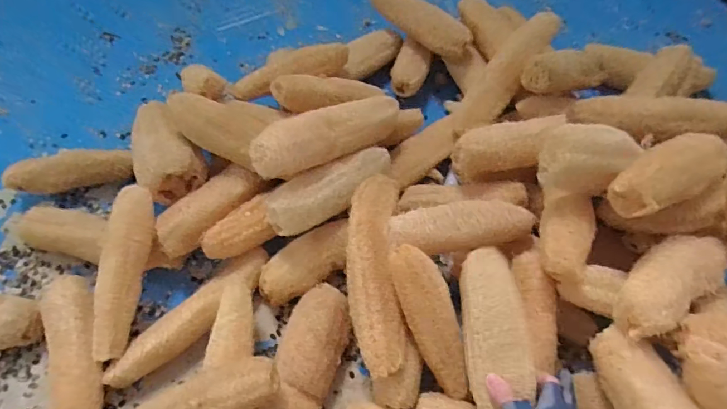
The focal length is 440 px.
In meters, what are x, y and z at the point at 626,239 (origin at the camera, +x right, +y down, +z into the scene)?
(0.370, 0.050, 0.622)

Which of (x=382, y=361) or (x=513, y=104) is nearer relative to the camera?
(x=382, y=361)

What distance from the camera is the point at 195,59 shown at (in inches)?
37.02

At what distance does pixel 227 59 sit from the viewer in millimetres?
947

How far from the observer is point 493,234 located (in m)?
0.584

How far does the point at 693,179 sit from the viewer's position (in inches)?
20.92

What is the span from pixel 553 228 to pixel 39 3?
1195 mm

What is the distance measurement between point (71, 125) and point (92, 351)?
465mm

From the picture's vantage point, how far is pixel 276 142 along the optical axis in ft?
1.824

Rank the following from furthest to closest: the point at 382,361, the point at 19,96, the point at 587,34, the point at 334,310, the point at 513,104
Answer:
the point at 587,34 → the point at 19,96 → the point at 513,104 → the point at 334,310 → the point at 382,361

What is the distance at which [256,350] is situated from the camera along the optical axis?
0.633 metres

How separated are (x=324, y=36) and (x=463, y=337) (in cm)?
72.0

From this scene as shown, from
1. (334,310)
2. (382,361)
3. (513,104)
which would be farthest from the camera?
(513,104)

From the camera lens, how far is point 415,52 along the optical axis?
84.1 cm

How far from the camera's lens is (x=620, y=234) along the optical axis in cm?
62.2

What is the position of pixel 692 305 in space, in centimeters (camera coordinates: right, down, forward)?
(39.5, 12.1, 53.1)

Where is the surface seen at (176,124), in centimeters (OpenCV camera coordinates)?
(-27.7, -11.8, 65.5)

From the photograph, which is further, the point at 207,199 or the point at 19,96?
the point at 19,96

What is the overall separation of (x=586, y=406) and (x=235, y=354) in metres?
0.427

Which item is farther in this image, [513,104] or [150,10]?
[150,10]

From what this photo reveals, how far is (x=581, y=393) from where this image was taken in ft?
1.749

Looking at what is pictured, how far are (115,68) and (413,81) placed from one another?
0.610 m

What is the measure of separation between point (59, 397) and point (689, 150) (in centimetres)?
84.2
